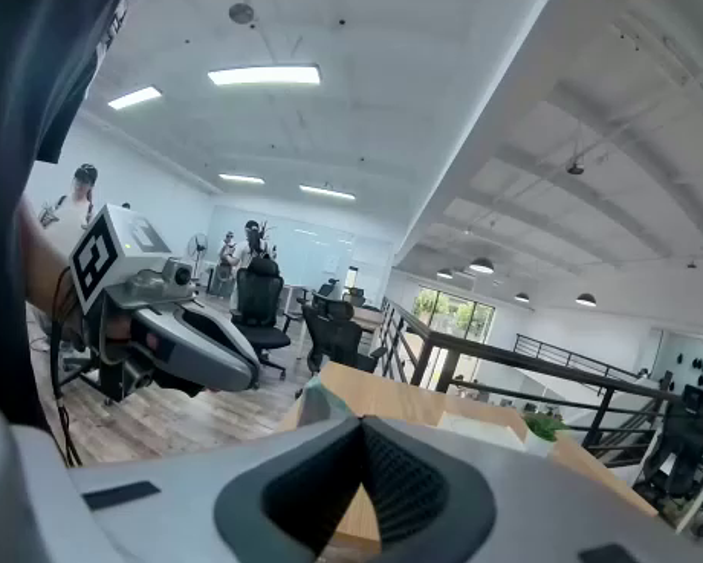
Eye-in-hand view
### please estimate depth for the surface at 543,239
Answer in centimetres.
462.4 centimetres.

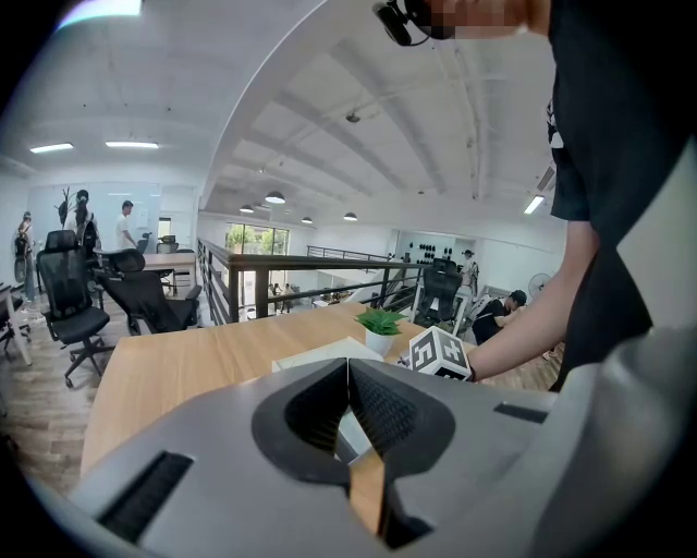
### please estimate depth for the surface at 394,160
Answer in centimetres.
376.9 centimetres.

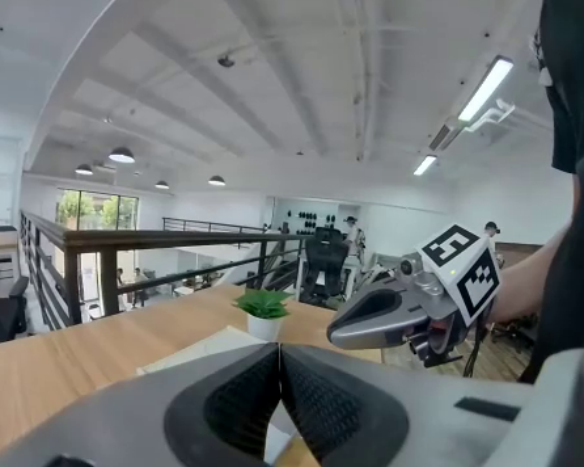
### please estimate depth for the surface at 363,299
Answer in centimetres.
23.2 centimetres.

